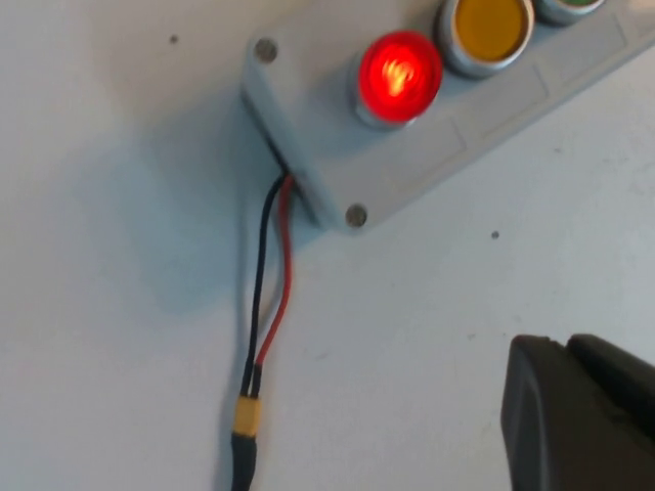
Query: Between the spot at pixel <450, 78> and the yellow connector located at <247, 416>, what's closest to the camera?
Result: The spot at pixel <450, 78>
Query: Depth of the spot at pixel <135, 54> from the viewer?
Result: 25.4 cm
Query: the depth at the spot at pixel <460, 345>?
Result: 27.9 cm
Query: Is distance camera to the spot at pixel <22, 35> smaller than 10 cm?
Result: Nope
Query: If I'm looking through this camera, how far away is the spot at pixel <471, 392>?
Result: 28.1 cm
Query: Is the spot at pixel <645, 107> out past 57 cm from the camera?
Result: Nope
Query: How far into the scene is the spot at pixel <354, 363>, counting from the camera?
Result: 27.3 cm
